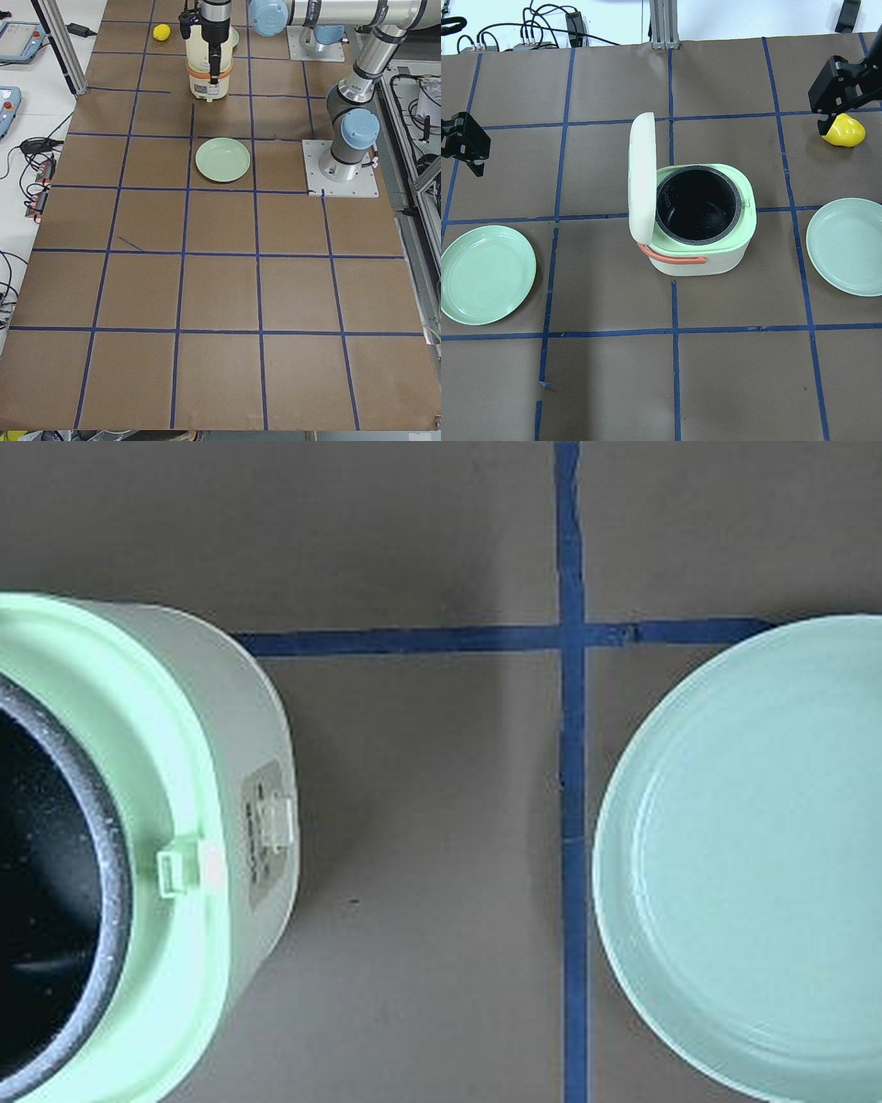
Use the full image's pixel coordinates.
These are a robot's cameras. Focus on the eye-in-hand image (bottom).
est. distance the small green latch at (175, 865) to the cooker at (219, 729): 5.4 cm.
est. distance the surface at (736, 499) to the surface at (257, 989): 28.7 cm.
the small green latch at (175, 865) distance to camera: 32.8 cm.
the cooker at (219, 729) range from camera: 36.5 cm.
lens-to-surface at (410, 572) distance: 48.6 cm.
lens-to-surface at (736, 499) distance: 47.1 cm.
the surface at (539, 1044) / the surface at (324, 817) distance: 13.5 cm.
